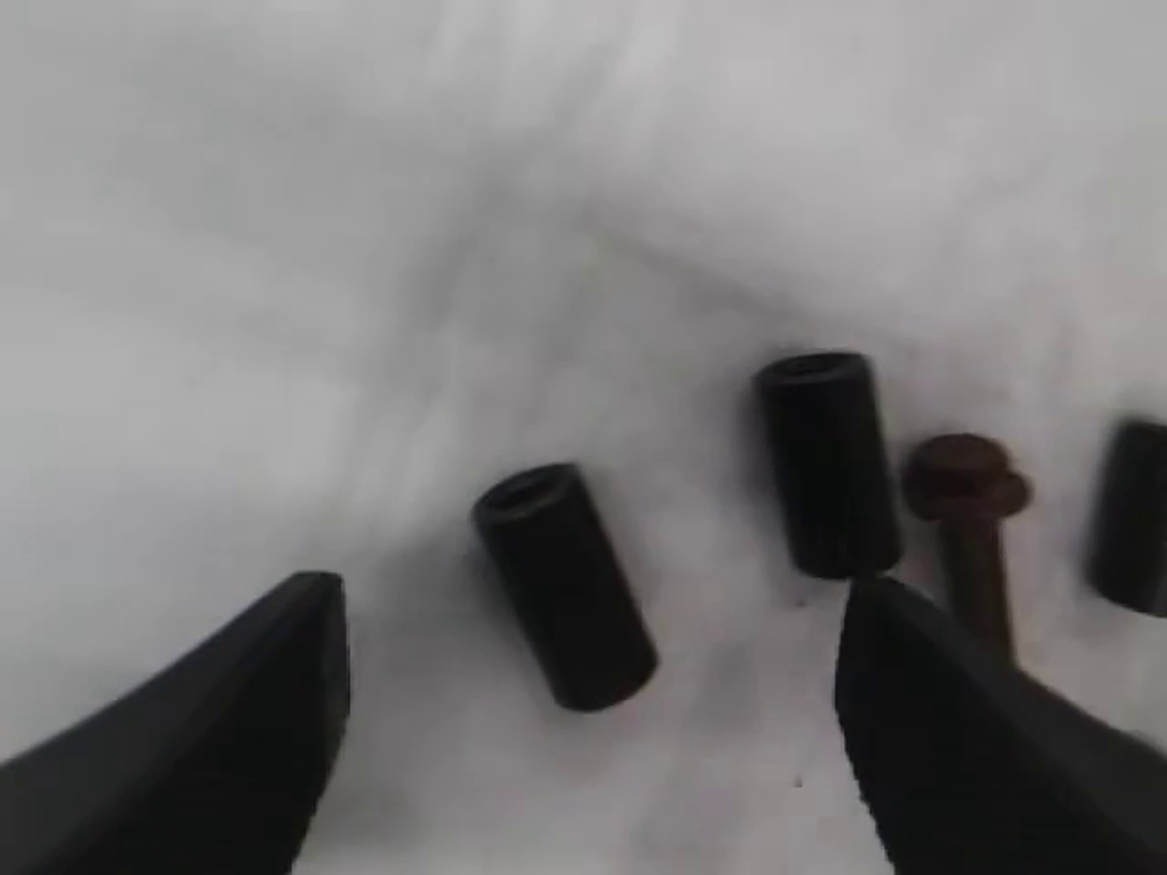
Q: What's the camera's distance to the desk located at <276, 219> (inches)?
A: About 5.0 inches
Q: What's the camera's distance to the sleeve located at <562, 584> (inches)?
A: About 5.1 inches
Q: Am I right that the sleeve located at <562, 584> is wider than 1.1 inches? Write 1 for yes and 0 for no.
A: 0
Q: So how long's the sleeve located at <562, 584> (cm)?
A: About 3.7 centimeters
